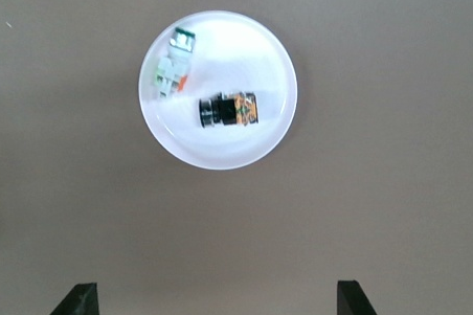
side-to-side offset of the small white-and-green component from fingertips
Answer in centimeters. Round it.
It comes to 6 centimetres to the left.
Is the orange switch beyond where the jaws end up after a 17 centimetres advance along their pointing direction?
yes
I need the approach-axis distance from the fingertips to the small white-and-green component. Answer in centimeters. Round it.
30 centimetres forward.
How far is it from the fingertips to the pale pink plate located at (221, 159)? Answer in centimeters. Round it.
That's about 34 centimetres.
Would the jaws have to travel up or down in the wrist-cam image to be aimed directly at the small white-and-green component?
Up.
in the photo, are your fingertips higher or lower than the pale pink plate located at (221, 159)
The fingertips are lower in the photo.
